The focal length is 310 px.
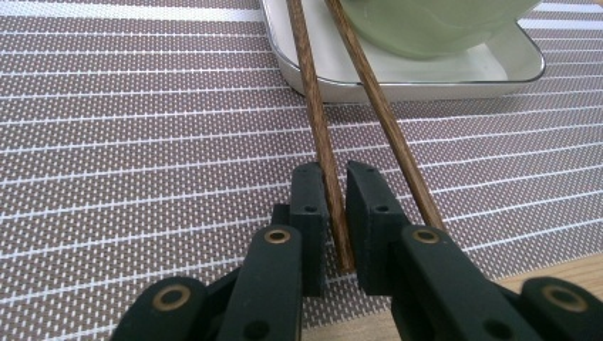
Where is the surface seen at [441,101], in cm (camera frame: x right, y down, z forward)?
(7.4, -3.7, 16.3)

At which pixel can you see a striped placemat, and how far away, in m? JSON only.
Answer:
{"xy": [141, 128], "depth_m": 0.123}

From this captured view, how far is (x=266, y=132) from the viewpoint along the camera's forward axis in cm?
13.2

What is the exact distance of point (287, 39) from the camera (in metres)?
0.162

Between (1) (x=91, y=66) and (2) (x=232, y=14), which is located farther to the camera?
(2) (x=232, y=14)

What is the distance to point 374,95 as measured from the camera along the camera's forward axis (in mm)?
104

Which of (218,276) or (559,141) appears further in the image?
(559,141)

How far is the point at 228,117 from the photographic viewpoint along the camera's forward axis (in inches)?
5.24

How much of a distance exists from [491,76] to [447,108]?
0.146 ft

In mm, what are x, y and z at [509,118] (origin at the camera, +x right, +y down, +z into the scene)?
(113, -28, 167)

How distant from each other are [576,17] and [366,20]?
214 mm

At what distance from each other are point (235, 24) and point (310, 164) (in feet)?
0.336

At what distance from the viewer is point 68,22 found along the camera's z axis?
14.4cm

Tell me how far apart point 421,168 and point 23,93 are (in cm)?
16.7

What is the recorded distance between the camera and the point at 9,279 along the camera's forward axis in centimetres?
8.9

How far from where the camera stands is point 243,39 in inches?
6.31

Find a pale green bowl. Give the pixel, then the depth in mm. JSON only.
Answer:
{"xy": [427, 22], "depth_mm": 136}

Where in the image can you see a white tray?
(454, 77)

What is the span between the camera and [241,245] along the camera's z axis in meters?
0.106

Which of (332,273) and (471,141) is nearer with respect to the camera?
(332,273)
